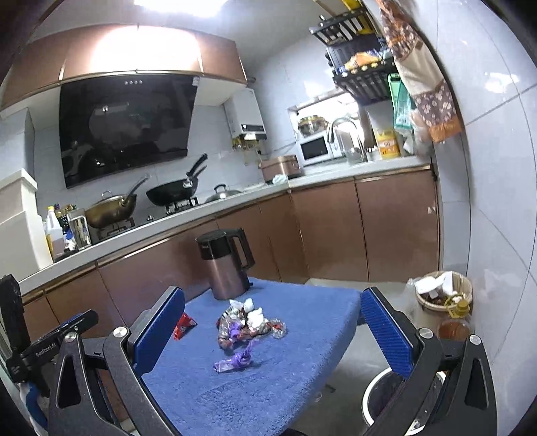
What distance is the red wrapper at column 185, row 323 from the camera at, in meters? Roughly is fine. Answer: Looks like 0.55m.
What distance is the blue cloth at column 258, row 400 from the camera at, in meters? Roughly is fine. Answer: Looks like 0.28m.
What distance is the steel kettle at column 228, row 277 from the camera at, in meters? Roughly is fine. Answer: Looks like 0.71m.
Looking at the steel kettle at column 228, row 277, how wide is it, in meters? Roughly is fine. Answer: Approximately 0.17m.
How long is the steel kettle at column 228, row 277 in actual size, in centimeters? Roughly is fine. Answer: It's 25cm long.
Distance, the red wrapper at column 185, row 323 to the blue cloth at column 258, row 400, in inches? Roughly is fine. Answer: Approximately 14in.
